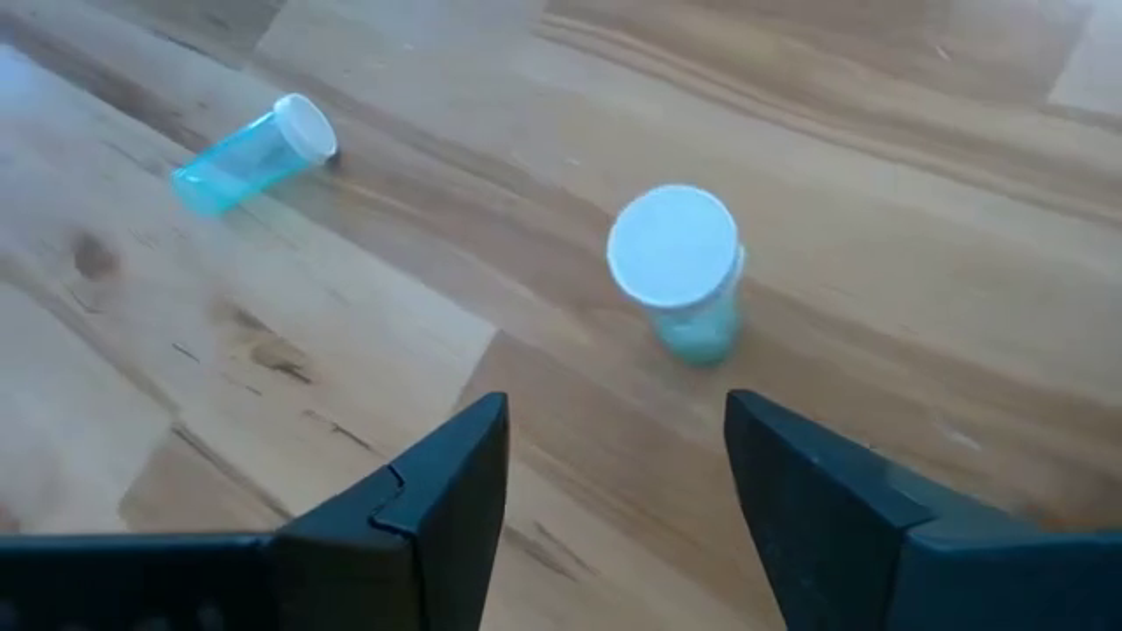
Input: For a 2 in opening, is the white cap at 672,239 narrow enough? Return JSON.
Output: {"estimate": true}
